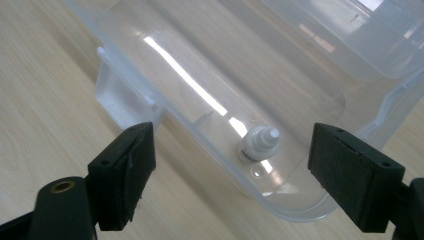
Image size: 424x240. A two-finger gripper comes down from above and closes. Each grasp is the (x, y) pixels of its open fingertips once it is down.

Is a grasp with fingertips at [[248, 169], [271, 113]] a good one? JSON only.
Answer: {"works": true}

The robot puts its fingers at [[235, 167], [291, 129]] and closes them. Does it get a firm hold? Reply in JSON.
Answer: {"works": true}

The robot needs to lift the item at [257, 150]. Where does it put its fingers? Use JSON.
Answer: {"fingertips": [[229, 160], [288, 123]]}

